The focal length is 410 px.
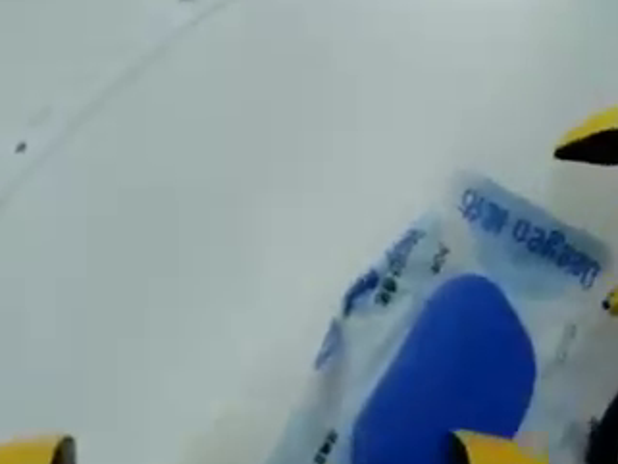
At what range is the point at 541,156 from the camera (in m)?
0.244

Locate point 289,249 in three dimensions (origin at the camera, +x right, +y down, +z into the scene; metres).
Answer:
(-0.010, 0.009, 0.213)

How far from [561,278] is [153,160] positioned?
24.7 centimetres

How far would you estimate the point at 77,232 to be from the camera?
218 mm

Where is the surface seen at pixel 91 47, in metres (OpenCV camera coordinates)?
(-0.186, -0.170, 0.300)

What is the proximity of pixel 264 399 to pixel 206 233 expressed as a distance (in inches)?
3.66

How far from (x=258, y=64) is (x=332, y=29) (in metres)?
0.070

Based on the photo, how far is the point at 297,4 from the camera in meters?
0.313

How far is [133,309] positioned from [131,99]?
0.158 metres

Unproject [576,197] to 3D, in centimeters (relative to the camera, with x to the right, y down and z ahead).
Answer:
(18.0, -2.7, 23.1)

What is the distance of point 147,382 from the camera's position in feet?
0.593

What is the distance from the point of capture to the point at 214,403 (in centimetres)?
17.7

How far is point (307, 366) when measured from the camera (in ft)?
0.605

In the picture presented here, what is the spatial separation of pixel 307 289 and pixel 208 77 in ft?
0.556

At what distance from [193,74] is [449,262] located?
0.702ft

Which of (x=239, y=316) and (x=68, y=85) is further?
(x=68, y=85)

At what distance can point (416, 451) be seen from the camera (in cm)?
15.8

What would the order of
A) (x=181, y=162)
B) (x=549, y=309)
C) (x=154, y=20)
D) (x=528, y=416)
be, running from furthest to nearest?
(x=154, y=20)
(x=181, y=162)
(x=549, y=309)
(x=528, y=416)

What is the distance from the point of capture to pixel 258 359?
0.187 metres

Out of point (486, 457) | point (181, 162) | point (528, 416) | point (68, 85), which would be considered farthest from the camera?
point (68, 85)

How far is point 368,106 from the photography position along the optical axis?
0.257 metres

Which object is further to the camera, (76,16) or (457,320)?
(76,16)

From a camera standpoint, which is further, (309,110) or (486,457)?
(309,110)
